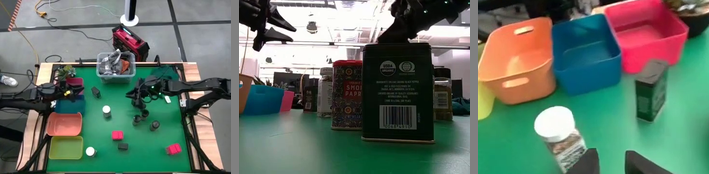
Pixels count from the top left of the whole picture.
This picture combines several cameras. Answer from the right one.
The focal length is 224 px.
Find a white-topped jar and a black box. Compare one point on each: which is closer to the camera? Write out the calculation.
White-topped jar: pixel (557, 135), depth ~ 24.9 cm
Black box: pixel (651, 88), depth ~ 31.0 cm
Compare the depths: 24.9 < 31.0
Answer: white-topped jar
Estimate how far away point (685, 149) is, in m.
0.326
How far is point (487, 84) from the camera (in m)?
0.395
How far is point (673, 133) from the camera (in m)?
0.347
